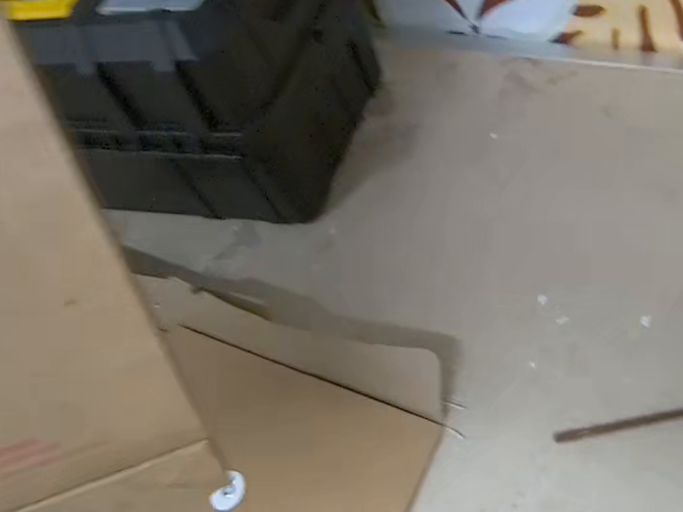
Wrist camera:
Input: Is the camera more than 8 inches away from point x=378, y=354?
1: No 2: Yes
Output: 2
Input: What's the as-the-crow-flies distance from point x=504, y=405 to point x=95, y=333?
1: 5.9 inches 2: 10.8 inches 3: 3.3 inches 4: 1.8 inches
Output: 2
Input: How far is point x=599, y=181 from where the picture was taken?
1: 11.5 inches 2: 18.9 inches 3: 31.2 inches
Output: 2
